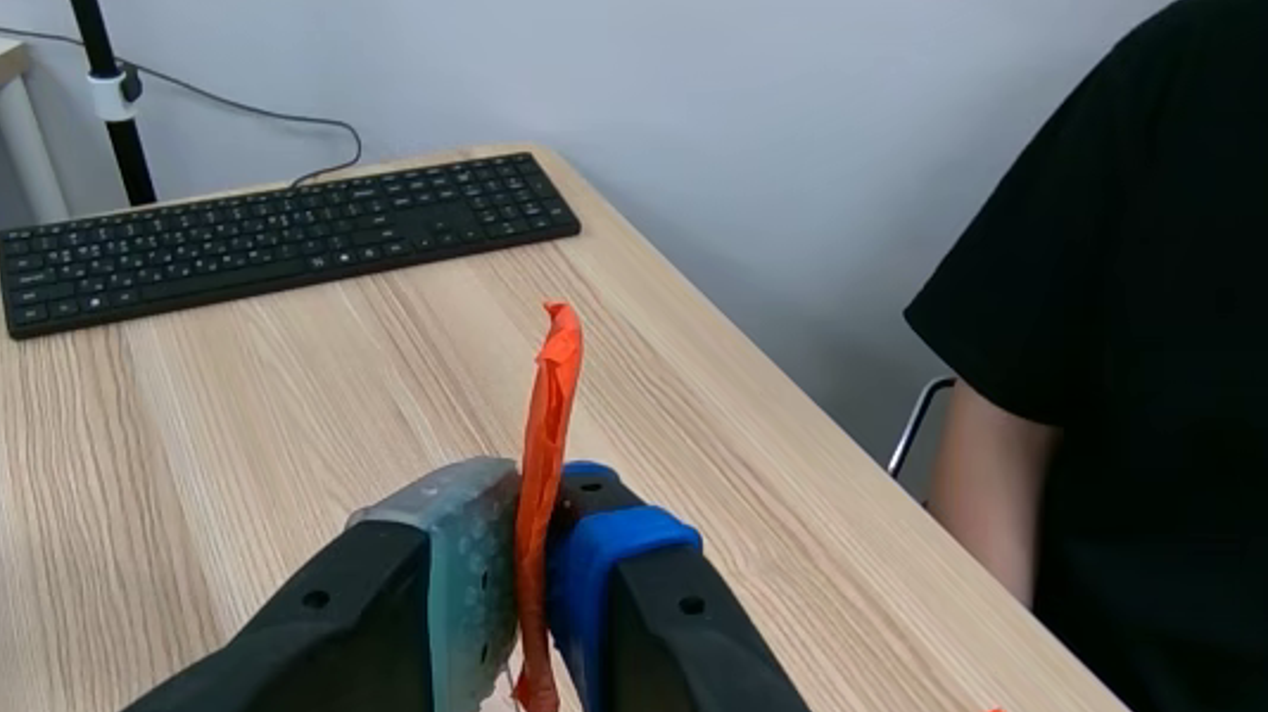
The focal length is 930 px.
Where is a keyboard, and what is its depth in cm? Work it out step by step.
Pixel: (146, 262)
Edges: (0, 287), (558, 196)
Apparent size = √((558 − 0)² + (287 − 196)²) = 565 px
Physical size ≈ 41.2 cm
Distance = focal length × physical size / apparent size = 930 × 41.2 / 565 = 67.8 cm
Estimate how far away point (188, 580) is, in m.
0.492
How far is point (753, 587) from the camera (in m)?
0.524
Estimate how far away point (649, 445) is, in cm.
59.8
